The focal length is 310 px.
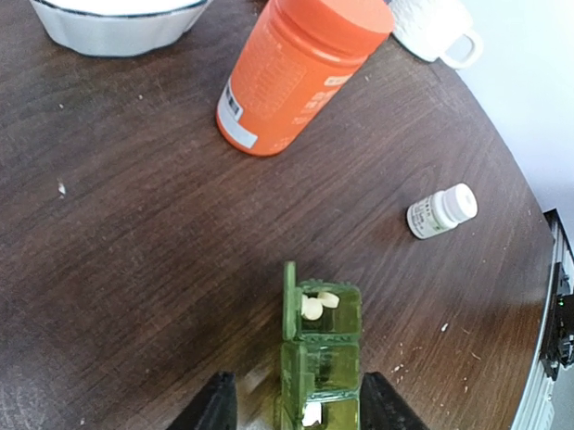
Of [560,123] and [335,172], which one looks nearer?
[335,172]

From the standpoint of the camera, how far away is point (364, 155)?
0.234 metres

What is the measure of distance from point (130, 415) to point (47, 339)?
0.170ft

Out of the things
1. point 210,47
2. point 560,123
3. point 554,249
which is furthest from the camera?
point 554,249

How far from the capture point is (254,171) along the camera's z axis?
7.29 inches

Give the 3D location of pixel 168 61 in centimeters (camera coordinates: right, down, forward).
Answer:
(-8.0, -10.4, 18.4)

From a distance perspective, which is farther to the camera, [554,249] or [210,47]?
[554,249]

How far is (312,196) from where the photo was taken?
0.650 feet

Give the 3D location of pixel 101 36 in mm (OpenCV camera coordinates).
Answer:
(-108, -105, 140)

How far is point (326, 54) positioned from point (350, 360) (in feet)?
0.476

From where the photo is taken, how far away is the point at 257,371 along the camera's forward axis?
0.146 metres

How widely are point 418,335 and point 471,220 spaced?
148mm

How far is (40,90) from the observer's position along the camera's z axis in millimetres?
138

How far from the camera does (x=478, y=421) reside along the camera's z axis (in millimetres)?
201

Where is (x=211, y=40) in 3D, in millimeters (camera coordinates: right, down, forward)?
(-57, -132, 207)

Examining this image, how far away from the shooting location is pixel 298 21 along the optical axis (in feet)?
0.350

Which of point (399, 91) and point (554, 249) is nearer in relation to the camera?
point (399, 91)

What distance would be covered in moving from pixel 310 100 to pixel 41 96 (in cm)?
15.8

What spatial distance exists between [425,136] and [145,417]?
0.320m

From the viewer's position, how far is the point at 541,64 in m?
0.347

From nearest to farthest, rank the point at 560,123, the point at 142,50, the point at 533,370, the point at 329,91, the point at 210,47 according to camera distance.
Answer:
the point at 329,91 → the point at 142,50 → the point at 210,47 → the point at 533,370 → the point at 560,123

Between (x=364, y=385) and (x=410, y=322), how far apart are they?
13.1cm

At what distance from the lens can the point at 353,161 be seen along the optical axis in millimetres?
226
